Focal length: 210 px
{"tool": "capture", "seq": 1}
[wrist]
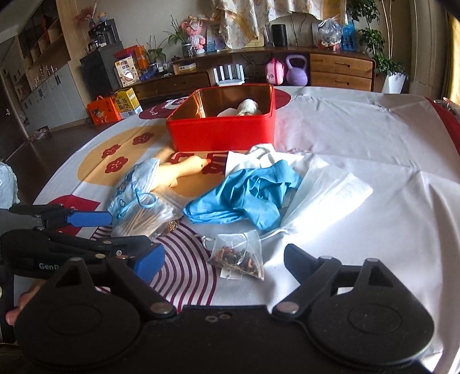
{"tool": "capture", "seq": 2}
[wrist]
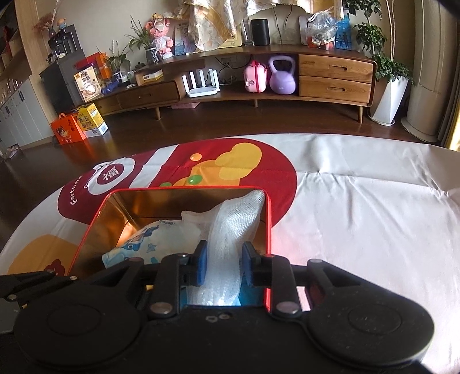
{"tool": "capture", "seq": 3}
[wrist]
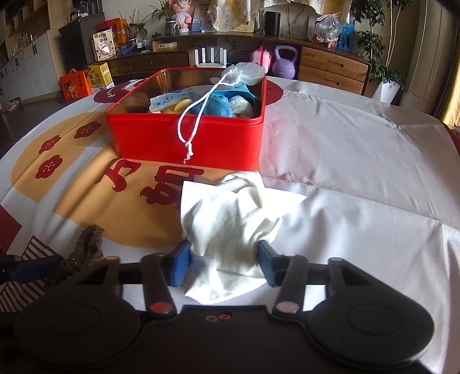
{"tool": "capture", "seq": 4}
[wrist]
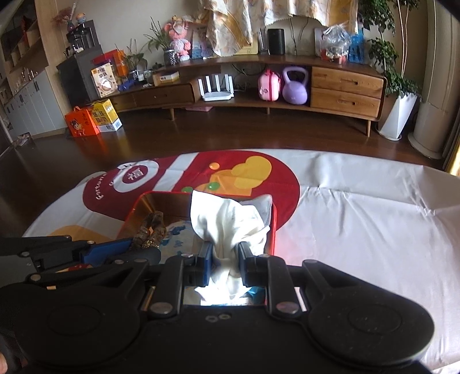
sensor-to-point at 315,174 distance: 0.356 m
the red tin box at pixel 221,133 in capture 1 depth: 0.334 m
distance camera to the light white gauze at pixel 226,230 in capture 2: 0.143 m
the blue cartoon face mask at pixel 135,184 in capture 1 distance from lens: 0.267 m
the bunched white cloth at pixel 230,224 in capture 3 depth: 0.144 m
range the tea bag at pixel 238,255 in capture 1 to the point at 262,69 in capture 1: 1.988 m
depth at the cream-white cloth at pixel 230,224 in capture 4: 0.146 m
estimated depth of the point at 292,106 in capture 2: 1.443 m
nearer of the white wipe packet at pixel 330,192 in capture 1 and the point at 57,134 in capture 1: the white wipe packet at pixel 330,192 in capture 1
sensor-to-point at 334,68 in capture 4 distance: 1.026 m
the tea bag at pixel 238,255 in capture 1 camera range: 0.191 m
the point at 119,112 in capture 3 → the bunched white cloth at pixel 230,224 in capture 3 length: 0.208 m
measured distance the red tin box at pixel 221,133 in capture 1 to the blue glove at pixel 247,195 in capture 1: 0.161 m
